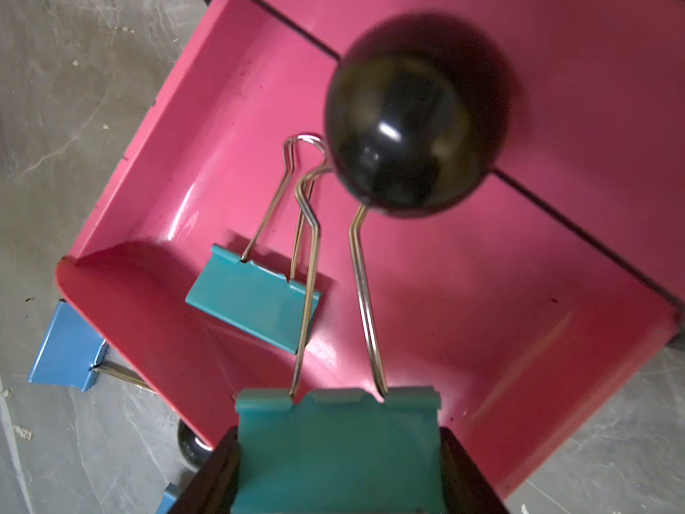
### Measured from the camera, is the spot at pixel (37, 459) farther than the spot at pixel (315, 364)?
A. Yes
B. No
A

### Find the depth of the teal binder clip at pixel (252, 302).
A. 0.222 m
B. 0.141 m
B

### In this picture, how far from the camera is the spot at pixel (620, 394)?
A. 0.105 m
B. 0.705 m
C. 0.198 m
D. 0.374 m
C

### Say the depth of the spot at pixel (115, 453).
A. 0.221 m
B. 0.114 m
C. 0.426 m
A

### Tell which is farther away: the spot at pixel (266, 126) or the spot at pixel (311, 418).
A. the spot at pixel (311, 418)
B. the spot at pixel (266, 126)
B

